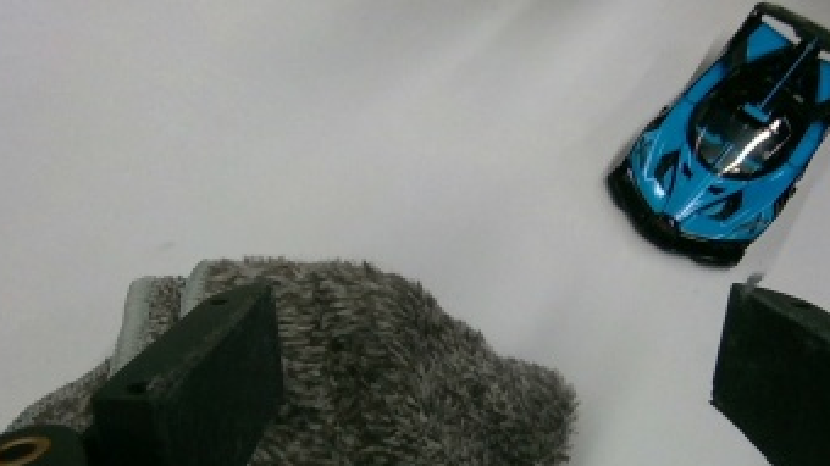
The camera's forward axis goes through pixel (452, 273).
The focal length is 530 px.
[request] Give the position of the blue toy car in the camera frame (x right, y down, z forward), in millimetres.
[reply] (110, -44, 226)
